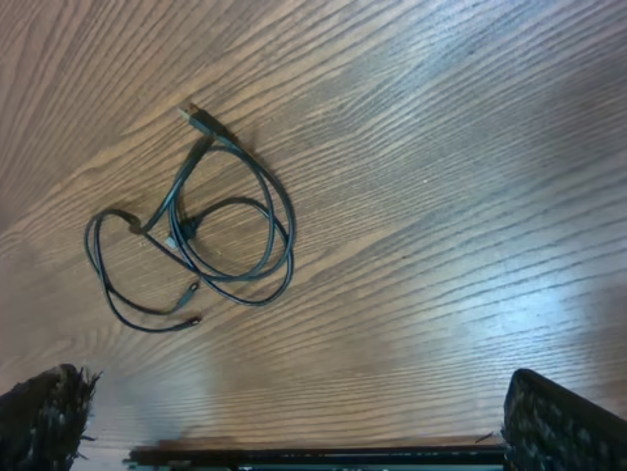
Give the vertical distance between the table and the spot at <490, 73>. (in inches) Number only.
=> 0.0
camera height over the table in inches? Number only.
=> 10.6
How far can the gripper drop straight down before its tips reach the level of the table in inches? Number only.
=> 8.2
